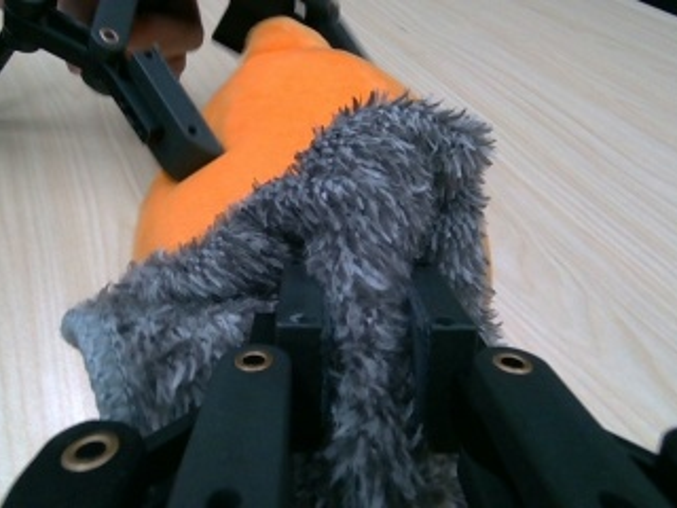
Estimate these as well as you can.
Of the pair pixel (362, 371) and pixel (625, 470), the one farther out is pixel (362, 371).
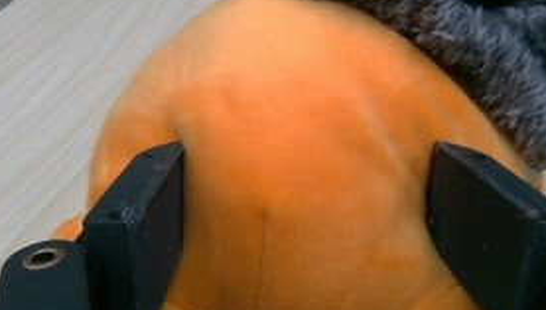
Of the pair pixel (269, 107) and pixel (477, 72), the one farther out is pixel (477, 72).
